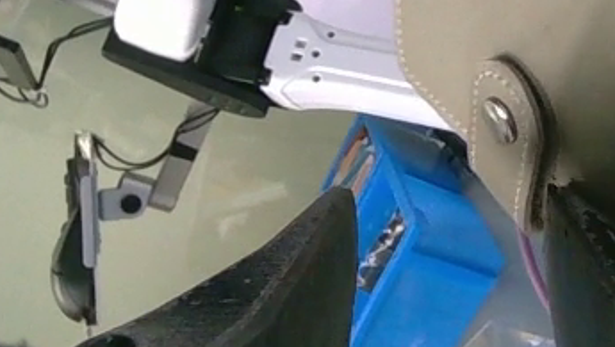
- Between the spot at pixel (500, 315) and the spot at pixel (129, 177), which is further from where the shot was taken?
= spot at pixel (129, 177)
- Which is the far one, the spot at pixel (241, 196) or the spot at pixel (451, 250)?
= spot at pixel (241, 196)
- How do the spot at pixel (104, 200) and the spot at pixel (271, 338) compare, which is closer to the camera?
= spot at pixel (271, 338)
